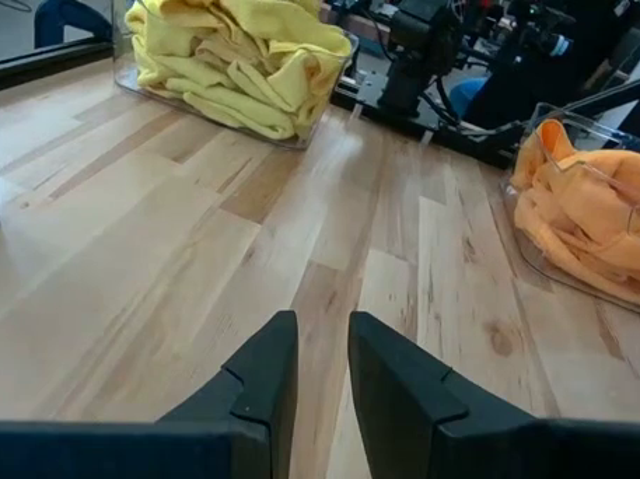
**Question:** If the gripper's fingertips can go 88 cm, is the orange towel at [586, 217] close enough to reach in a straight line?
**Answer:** Yep

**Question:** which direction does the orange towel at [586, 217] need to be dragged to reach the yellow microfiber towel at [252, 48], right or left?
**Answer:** Left

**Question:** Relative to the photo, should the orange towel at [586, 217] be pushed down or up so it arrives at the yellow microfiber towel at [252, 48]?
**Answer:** Up

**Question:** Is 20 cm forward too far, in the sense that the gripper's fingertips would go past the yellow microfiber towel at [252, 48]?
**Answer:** Nope

